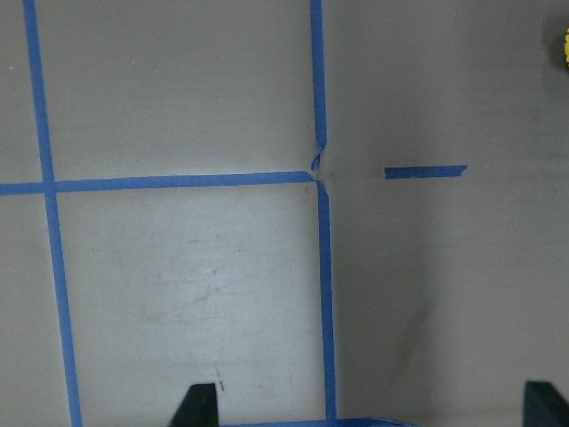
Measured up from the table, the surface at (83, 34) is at 0 centimeters.
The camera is 45 centimeters above the table.
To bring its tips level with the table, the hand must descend 30 centimeters.
